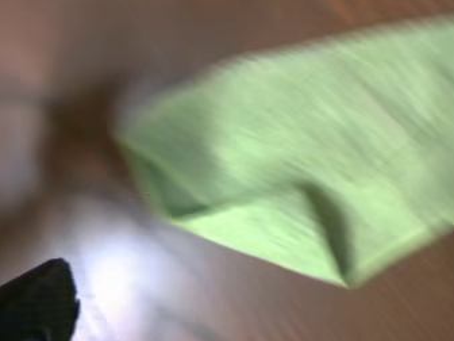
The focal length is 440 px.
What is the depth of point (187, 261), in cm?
30.3
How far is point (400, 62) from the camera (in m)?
0.292
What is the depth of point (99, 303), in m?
0.309
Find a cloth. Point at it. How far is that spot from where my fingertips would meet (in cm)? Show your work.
Where the fingertips would meet: at (274, 292), depth ~ 9.5 cm
Cloth: at (388, 146), depth ~ 29.0 cm
Forward = object depth - fingertip depth = 29.0 - 9.5 = 19.5 cm
Right of the fingertips ~ 7.5 cm
Down from the fingertips ~ -2.4 cm
Total distance = sqrt(forward**2 + right**2 + down**2) = sqrt(19.5**2 + 7.5**2 + (-2.4)**2) = 21.0 cm
